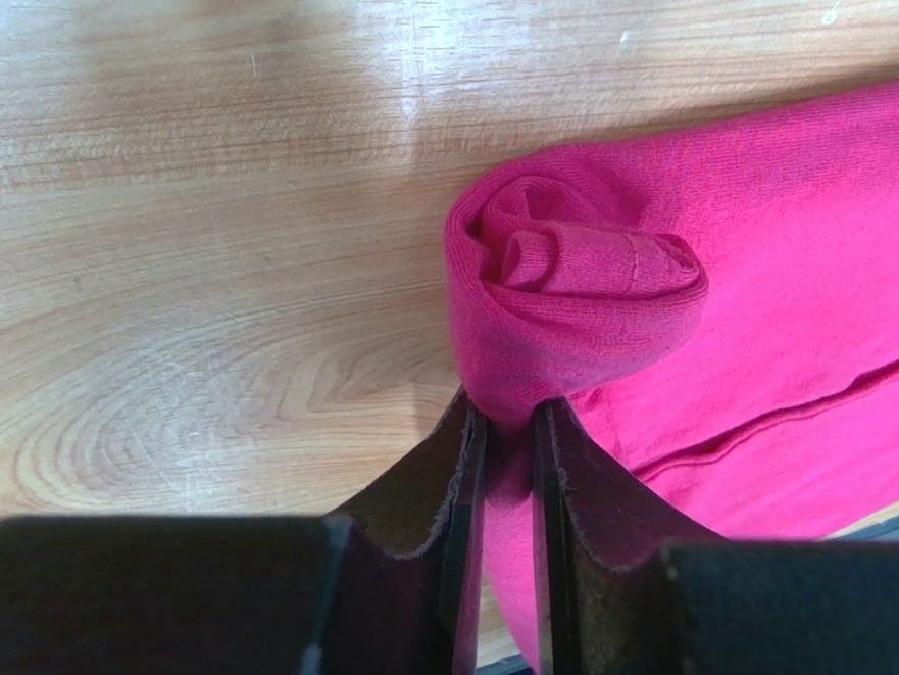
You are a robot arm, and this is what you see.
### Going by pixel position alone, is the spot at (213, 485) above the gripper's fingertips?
No

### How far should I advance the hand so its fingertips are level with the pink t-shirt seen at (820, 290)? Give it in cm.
3.9 cm

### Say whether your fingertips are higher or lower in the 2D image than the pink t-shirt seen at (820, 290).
Lower

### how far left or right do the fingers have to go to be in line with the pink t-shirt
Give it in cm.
Right: 8.3 cm

